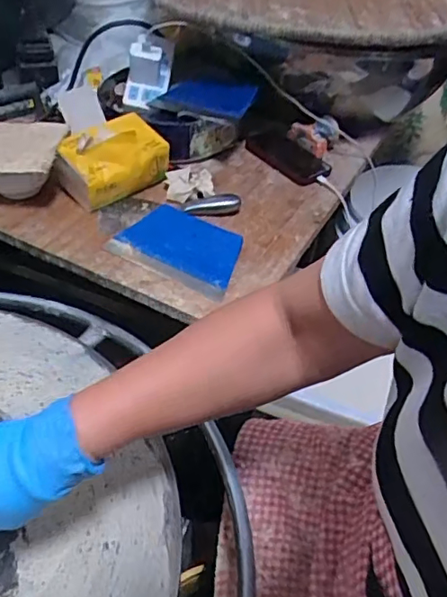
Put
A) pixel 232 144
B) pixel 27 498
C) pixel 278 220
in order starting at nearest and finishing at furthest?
1. pixel 27 498
2. pixel 278 220
3. pixel 232 144

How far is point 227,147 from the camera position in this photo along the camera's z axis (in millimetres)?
984

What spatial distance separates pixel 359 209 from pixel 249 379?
79.8cm

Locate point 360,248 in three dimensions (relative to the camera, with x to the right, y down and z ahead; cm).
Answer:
(8.7, -3.1, 34.8)

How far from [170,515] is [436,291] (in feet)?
1.05

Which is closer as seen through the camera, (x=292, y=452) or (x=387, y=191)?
(x=292, y=452)

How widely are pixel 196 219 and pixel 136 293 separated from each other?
169mm

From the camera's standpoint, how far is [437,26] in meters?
0.91

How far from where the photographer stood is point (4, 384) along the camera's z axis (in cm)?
57.5

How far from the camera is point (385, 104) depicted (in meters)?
1.05

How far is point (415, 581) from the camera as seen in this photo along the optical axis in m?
0.29

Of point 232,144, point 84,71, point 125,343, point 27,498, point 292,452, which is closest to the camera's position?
point 27,498

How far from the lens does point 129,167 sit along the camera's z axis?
843 mm

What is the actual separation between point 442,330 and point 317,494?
339mm

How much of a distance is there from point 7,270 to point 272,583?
0.82 meters

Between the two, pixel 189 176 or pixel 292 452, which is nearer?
pixel 292 452

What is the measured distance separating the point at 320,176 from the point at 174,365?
0.64 meters

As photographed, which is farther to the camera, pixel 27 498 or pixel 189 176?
pixel 189 176

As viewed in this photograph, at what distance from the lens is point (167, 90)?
102.6 centimetres

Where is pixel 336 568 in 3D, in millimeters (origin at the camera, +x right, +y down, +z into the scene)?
(112, 266, 509)

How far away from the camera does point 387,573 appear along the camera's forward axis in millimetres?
393

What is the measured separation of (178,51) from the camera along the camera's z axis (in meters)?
1.08

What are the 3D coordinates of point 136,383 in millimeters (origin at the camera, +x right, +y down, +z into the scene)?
(-66, 64, 397)
